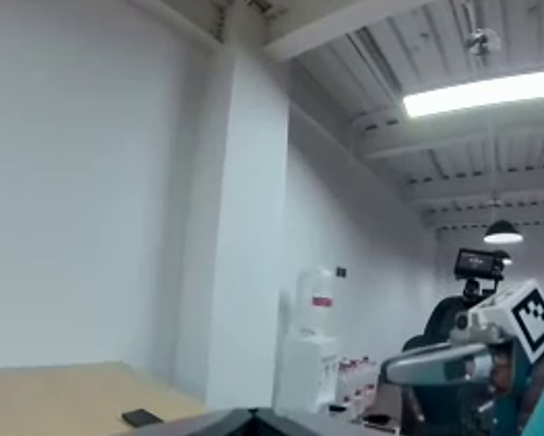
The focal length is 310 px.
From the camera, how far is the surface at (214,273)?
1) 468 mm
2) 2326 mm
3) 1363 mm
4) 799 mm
3

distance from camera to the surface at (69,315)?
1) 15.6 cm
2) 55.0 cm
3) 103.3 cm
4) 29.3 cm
3

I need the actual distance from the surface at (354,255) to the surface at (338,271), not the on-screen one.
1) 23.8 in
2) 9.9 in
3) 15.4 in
3

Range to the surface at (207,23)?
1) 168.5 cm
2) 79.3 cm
1

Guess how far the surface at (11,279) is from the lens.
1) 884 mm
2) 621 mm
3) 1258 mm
1

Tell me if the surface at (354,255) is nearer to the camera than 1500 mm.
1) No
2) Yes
1

